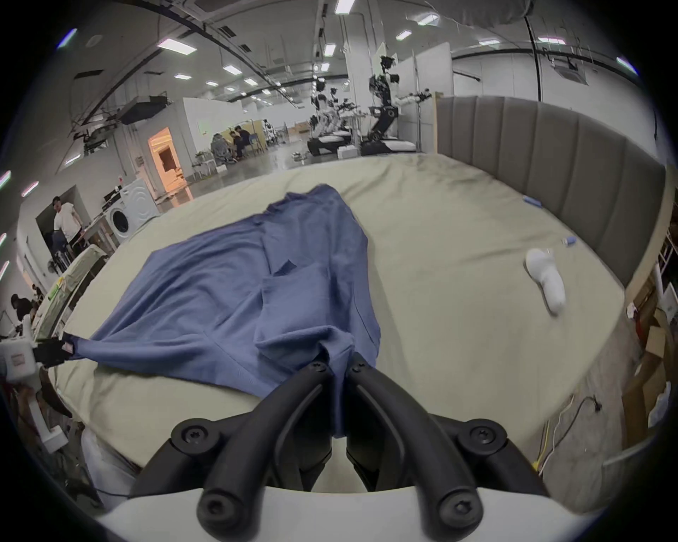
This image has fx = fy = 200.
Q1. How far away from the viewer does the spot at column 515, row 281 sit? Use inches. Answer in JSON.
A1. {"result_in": 9}

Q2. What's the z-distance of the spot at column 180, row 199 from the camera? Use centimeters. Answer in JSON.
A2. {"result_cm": 356}

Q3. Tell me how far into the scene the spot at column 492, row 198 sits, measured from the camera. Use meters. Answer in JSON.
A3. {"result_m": 0.45}

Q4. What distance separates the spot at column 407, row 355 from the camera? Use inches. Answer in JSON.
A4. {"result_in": 8}

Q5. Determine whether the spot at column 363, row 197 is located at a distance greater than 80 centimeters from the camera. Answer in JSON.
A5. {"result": false}

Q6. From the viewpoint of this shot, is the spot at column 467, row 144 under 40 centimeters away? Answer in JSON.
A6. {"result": false}

